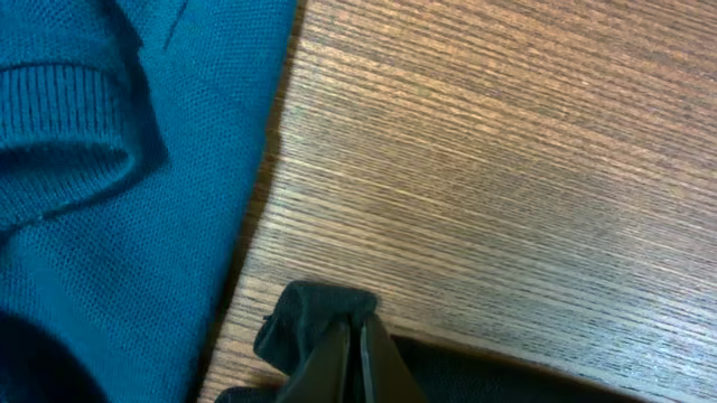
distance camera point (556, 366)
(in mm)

105

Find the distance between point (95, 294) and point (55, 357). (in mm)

16

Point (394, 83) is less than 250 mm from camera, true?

yes

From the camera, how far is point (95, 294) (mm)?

86

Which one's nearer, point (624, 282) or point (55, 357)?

point (55, 357)

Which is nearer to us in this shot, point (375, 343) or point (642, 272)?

point (375, 343)

